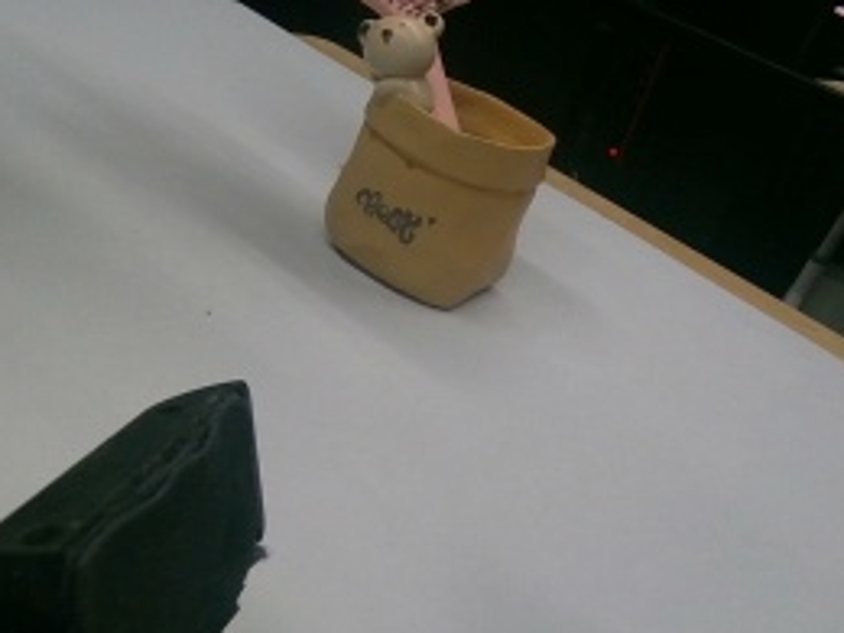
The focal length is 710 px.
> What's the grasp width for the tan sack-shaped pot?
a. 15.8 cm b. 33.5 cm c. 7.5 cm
c.
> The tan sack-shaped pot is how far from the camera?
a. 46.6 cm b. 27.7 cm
b.
